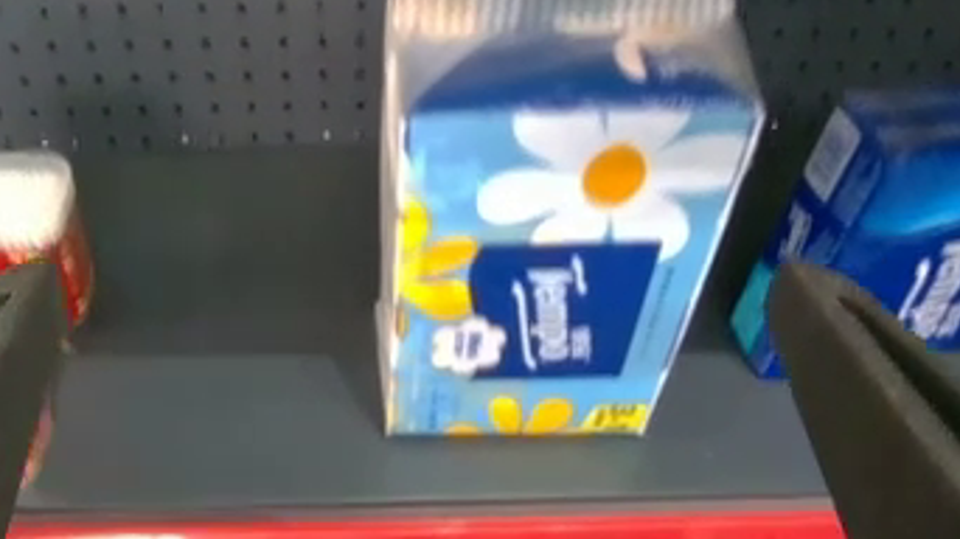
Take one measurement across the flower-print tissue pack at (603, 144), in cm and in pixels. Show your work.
Actual size: about 13.8 cm
Edges: (385, 144), (753, 144)
Apparent size = 753 - 385 = 368 px
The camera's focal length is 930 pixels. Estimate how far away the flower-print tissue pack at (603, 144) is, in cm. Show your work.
Depth = focal length * actual size / apparent size = 930 * 13.8 / 368 = 34.9 cm
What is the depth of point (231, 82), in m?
0.606
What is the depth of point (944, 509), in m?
0.087
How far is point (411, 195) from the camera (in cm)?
35.8
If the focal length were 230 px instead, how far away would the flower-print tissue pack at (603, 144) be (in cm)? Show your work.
Depth = focal length * actual size / apparent size = 230 * 13.8 / 368 = 8.6 cm
